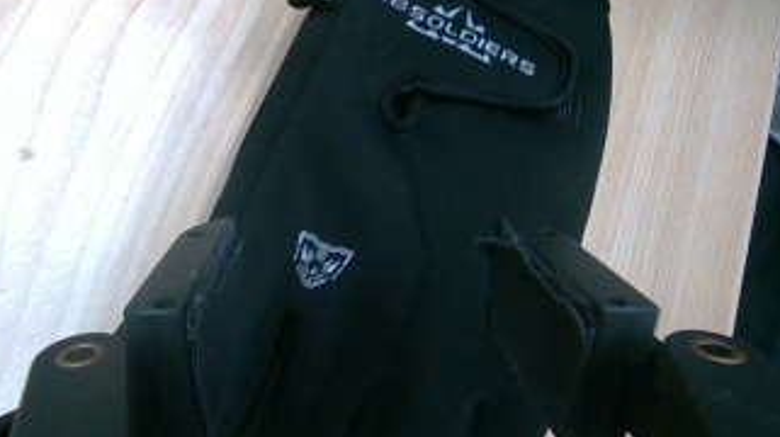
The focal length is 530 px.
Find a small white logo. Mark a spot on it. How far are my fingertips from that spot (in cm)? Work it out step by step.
Where the fingertips would meet: pixel (356, 246), depth ≈ 10.8 cm
Small white logo: pixel (319, 258), depth ≈ 13.3 cm
Ahead = object depth − fingertip depth = 13.3 − 10.8 = 2.5 cm
Right of the fingertips ≈ -0.8 cm
Down from the fingertips ≈ 0.2 cm
Straight-line distance = √(ahead² + right² + down²) = √(2.5² + (-0.8)² + 0.2²) = 2.6 cm
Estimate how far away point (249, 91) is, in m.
0.170
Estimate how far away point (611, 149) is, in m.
0.186
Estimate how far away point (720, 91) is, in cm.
19.9
